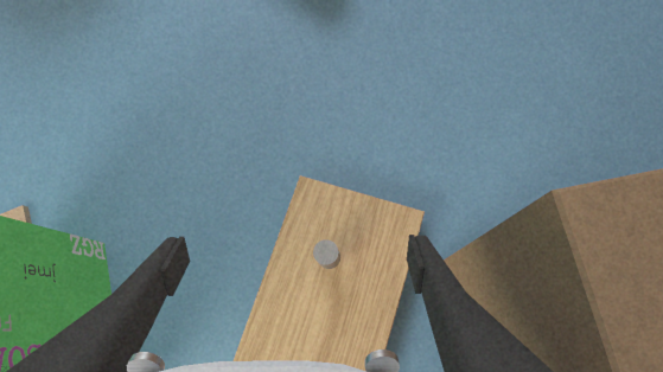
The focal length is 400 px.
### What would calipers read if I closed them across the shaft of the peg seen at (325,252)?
1.3 centimetres.

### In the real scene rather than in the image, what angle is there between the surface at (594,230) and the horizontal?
0 degrees.

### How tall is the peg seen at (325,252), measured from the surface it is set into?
2.0 centimetres.

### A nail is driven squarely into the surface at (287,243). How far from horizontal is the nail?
90 degrees.

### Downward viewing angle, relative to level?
72 degrees.

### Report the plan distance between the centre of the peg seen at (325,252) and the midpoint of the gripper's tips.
1.1 centimetres.

